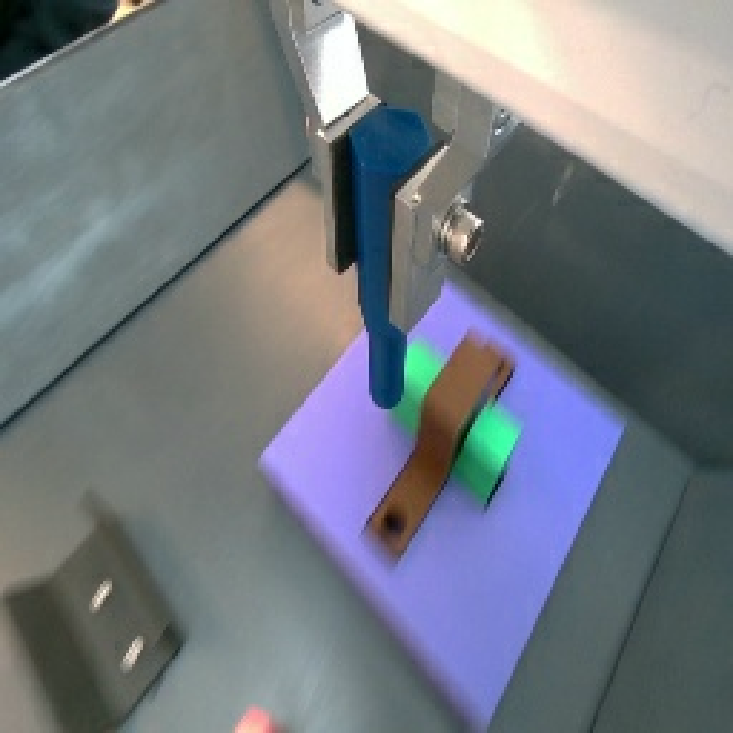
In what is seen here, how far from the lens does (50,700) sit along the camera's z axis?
32.6 cm

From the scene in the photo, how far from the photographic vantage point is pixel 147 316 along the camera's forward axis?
0.516 meters

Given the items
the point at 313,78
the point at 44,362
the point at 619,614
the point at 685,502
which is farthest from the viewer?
the point at 44,362

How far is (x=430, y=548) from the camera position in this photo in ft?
1.151

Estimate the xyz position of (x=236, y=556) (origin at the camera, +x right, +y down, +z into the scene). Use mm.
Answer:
(-110, 129, 402)

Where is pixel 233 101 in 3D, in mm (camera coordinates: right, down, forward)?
(-161, -256, 572)

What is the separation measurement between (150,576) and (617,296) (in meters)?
0.477

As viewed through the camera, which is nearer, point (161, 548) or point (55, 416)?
point (161, 548)

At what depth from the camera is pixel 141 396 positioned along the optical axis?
0.471 metres

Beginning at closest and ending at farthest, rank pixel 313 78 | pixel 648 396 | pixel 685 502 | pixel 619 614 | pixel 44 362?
pixel 313 78 → pixel 619 614 → pixel 685 502 → pixel 648 396 → pixel 44 362

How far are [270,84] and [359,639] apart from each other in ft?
1.712

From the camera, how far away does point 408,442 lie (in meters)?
0.389

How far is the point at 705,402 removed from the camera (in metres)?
0.409

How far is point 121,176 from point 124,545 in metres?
0.311

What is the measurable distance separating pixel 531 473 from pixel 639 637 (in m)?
0.129

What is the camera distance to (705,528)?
15.15 inches

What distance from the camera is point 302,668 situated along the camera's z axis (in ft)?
1.197

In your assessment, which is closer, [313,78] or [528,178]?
[313,78]

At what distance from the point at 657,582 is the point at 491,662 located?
0.174 m

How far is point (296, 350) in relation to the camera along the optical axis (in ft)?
1.627

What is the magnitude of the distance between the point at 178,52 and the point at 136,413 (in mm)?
332

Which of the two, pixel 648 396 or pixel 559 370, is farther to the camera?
pixel 559 370

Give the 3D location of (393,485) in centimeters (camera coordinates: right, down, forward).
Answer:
(2.9, 7.2, 36.2)
